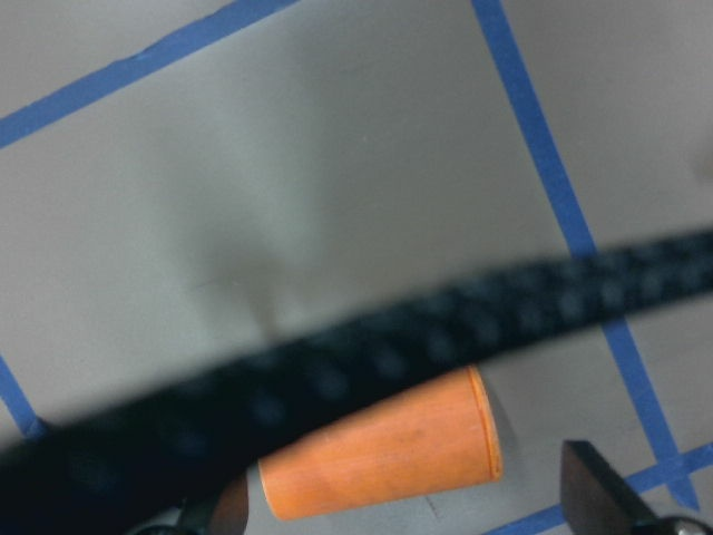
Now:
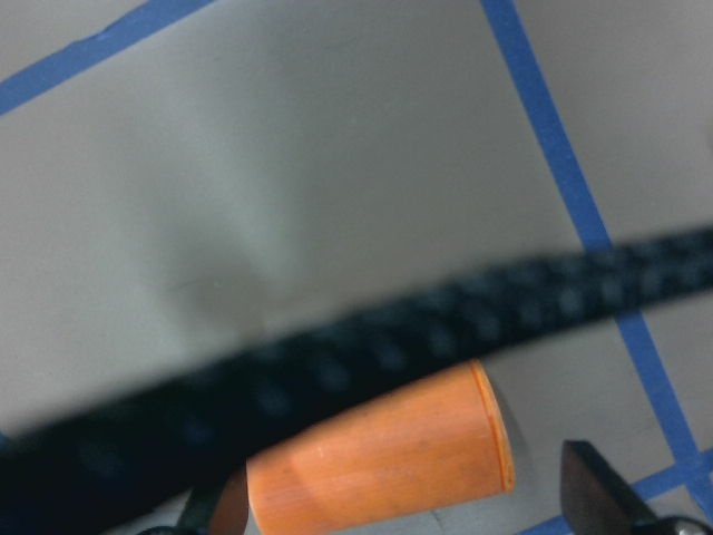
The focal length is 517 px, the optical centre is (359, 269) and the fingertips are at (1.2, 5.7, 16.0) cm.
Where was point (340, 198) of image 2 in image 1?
[351, 208]
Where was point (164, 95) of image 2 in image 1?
[194, 111]
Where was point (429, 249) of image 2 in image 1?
[429, 255]
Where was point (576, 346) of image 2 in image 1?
[566, 350]
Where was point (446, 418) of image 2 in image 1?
[441, 410]
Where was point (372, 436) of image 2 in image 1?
[373, 424]
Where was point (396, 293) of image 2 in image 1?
[395, 297]
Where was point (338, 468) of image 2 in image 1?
[342, 452]
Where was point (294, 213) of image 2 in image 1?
[309, 220]
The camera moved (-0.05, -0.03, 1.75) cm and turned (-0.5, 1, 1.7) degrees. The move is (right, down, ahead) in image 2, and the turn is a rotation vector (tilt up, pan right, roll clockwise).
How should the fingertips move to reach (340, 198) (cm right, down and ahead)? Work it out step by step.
Match in image 1: (351, 208)
Lens distortion: small
Without the rotation = (351, 208) rotated by (0.5, -1, -1.7) degrees = (340, 204)
Disparity in y = 204 − 198 = 6 px, too small to triangulate
Depth by eye ≈ 18.7 cm
Right of the camera = (x − centre x) × depth / focal length = (340 − 359) × 18.7 / 517 = -0.7 cm
Down from the camera = (y − centre y) × depth / focal length = (198 − 269) × 18.7 / 517 = -2.6 cm
Offset = (right, down, depth) − fingertips = (-0.7, -2.6, 18.7) − (1.2, 5.7, 16.0) = (-1.9, -8.3, 2.7) cm
Would the fingertips close on that exact spot? no
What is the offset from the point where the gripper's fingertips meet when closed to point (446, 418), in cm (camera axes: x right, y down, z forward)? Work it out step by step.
Match in image 1: (441, 410)
Lens distortion: small
Without the rotation = (441, 410) rotated by (0.5, -1, -1.7) degrees = (436, 402)
Disparity in y = 402 − 418 = -16 px
Pixels from centre = 402 − 269 = 133 px
Depth = (focal length × move down − pixels from centre × move ahead) / disparity = (517 × (-0.03) − 133 × 1.75) / (-16) = (-15.51 − 232.75) / (-16) = -248.26 / (-16) = 15.5 cm
Right of the camera = (x − centre x) × depth / focal length = (446 − 359) × 15.5 / 517 = 2.6 cm
Down from the camera = (y − centre y) × depth / focal length = (418 − 269) × 15.5 / 517 = 4.5 cm
Offset = (right, down, depth) − fingertips = (2.6, 4.5, 15.5) − (1.2, 5.7, 16.0) = (1.4, -1.2, -0.5) cm
Would the fingertips close on that exact spot? maybe
